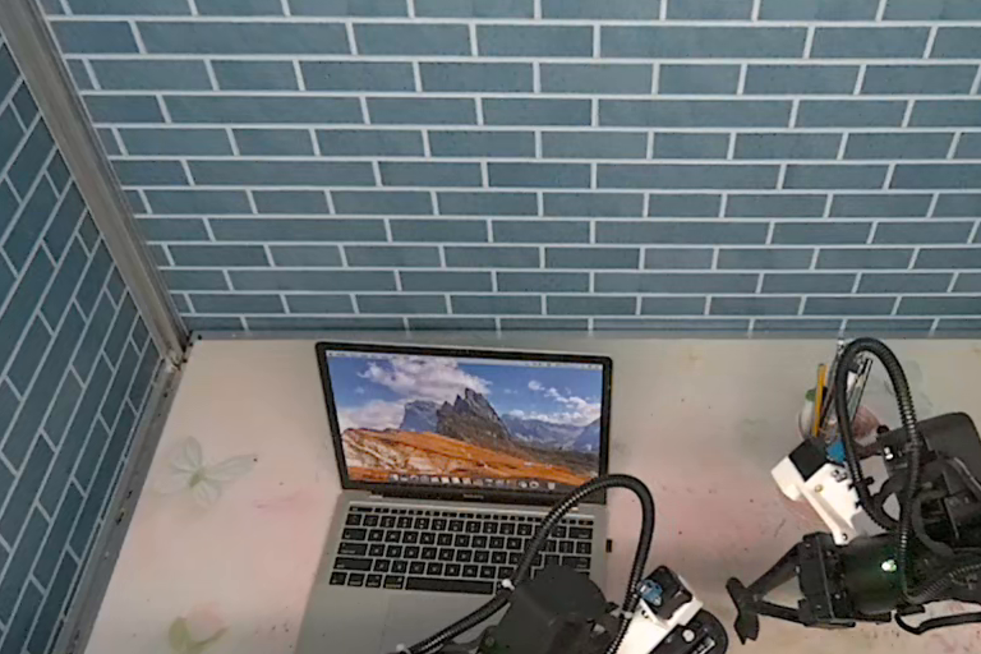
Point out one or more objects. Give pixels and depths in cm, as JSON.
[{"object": "silver laptop with mountain wallpaper", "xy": [443, 471], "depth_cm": 103.6}, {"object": "white fabric butterfly decoration", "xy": [184, 452], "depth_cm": 111.5}]
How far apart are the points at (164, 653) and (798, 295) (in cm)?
85.6
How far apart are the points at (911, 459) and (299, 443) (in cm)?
74.3
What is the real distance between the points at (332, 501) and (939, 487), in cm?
68.6
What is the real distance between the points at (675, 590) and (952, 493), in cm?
22.5
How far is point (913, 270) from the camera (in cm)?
119.5
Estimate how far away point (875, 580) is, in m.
0.678
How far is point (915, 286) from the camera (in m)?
1.220
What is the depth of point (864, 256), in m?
1.175
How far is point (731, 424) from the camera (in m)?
1.156
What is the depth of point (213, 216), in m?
1.132
